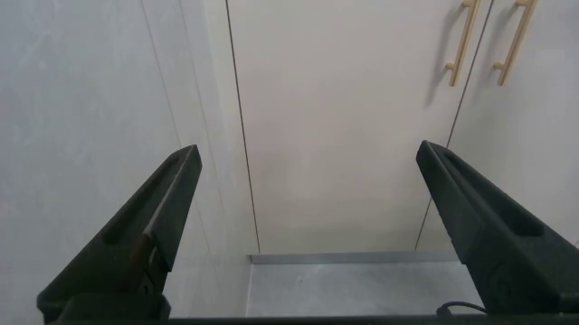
Locate any cabinet door with one point.
=> (344, 135)
